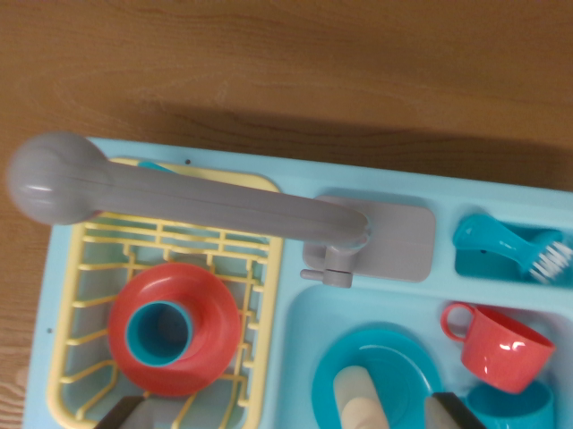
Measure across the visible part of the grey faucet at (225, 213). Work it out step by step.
True size ~ 14.4 cm
Edge pixels: (9, 167), (365, 244)
Size in pixels = sqrt((365 - 9)**2 + (244 - 167)**2) = 364 px
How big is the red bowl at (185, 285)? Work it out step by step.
True size ~ 9.8 cm
Edge pixels: (144, 389), (204, 270)
Size in pixels = sqrt((204 - 144)**2 + (389 - 270)**2) = 133 px
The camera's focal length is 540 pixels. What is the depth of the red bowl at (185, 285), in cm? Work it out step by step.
Depth = focal length * true size / size in pixels = 540 * 9.8 / 133 = 39.8 cm
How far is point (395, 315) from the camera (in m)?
0.426
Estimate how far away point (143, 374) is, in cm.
40.9
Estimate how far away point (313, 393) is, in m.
0.420
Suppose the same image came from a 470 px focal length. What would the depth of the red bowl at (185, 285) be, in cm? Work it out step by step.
Depth = focal length * true size / size in pixels = 470 * 9.8 / 133 = 34.6 cm
